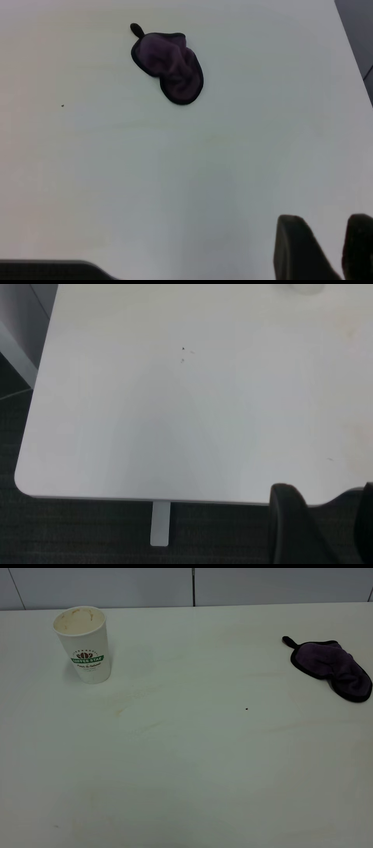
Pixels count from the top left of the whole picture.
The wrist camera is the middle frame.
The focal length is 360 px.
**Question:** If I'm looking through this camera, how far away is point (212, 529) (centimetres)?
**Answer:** around 129.8 cm

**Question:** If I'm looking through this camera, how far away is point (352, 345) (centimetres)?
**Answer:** around 55.7 cm

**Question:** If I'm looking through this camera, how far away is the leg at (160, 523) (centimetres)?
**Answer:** around 129.0 cm

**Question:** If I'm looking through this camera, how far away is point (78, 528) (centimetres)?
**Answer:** around 131.3 cm

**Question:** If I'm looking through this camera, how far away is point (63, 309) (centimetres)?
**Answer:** around 59.8 cm

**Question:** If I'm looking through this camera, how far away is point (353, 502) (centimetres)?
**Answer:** around 131.4 cm

